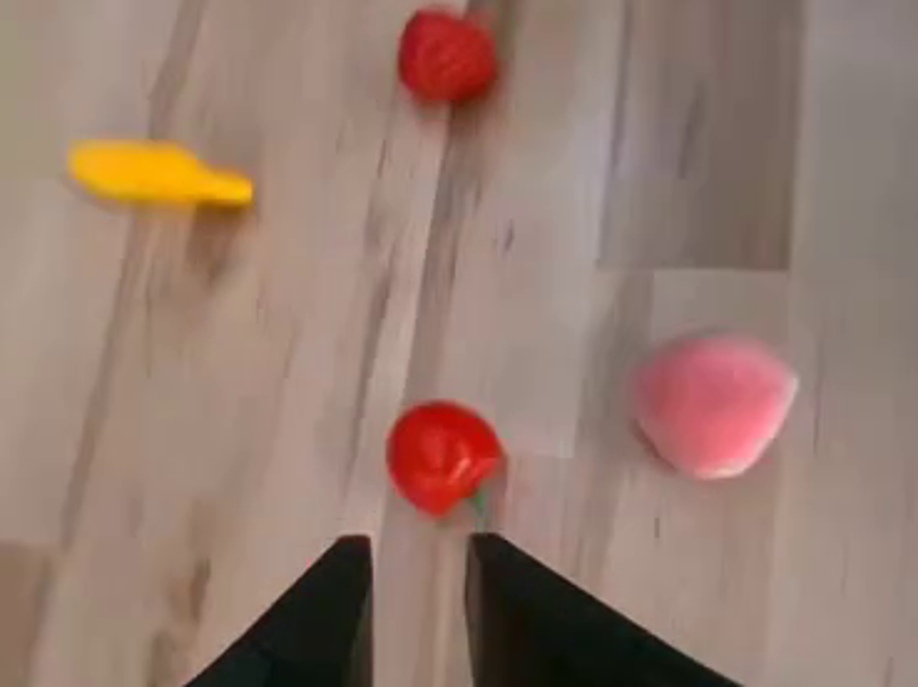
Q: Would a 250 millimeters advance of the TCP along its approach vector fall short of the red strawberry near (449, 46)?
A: no
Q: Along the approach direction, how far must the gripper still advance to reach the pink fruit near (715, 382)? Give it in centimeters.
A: Looks like 5.6 centimeters.
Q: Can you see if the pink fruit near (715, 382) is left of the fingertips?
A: no
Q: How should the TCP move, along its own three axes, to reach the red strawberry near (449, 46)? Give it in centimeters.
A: The gripper should go 1.4 centimeters to the right, 7.5 centimeters up and 13.6 centimeters forward.
